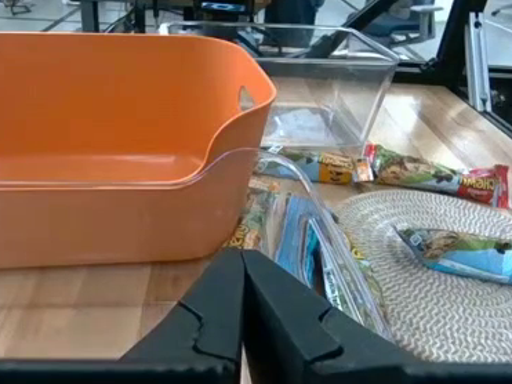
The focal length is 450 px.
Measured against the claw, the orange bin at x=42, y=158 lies left.
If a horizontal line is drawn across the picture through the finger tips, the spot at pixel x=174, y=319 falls below it.
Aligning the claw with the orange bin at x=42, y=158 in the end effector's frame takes 17.3 centimetres to the left and 6.0 centimetres down.
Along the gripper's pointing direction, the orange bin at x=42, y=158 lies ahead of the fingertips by 32.8 centimetres.
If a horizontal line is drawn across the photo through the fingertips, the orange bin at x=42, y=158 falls above it.
